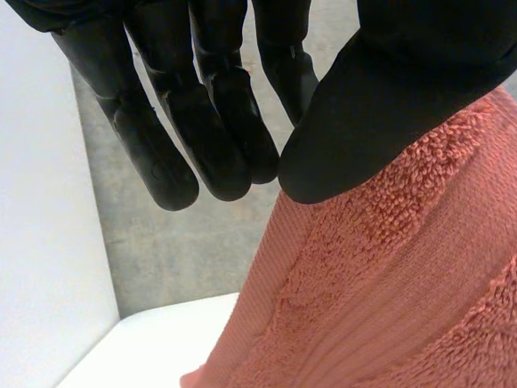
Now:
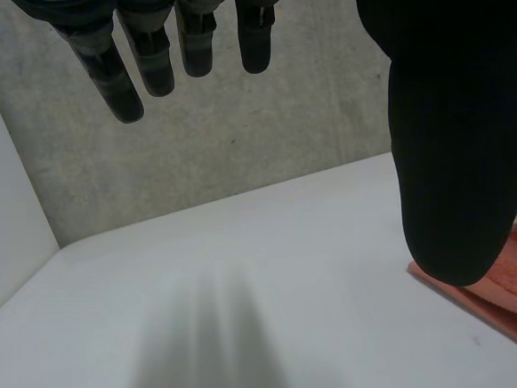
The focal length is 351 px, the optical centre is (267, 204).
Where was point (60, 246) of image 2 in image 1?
[121, 317]
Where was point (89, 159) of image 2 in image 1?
[160, 234]
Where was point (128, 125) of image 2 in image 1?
[200, 206]
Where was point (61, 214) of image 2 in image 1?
[127, 284]
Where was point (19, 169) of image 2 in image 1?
[98, 239]
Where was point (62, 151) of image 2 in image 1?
[138, 225]
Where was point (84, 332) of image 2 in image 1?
out of view
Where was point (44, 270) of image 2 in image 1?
[105, 342]
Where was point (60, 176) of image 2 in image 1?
[132, 248]
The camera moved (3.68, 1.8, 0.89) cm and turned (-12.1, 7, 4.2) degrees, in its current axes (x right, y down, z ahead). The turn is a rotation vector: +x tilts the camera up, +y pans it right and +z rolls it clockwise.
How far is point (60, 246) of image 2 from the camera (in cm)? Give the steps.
Same point in image 1: (121, 317)
Lens distortion: small
Without the rotation = (121, 317) rotated by (12.1, -7, -4.2) degrees = (83, 255)
Shift in x = 83 − 60 = 23 px
Pixels from centre = 83 − 267 = -184 px
Depth = (focal length × move right − pixels from centre × move ahead) / shift = (351 × 3.68 − (-184) × 0.89) / 23 = (1291.68 − (-163.76)) / 23 = 1455.44 / 23 = 63.3 cm
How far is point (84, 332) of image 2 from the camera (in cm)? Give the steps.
Same point in image 1: out of view, so can't triangulate
Depth by eye ≈ 31.6 cm
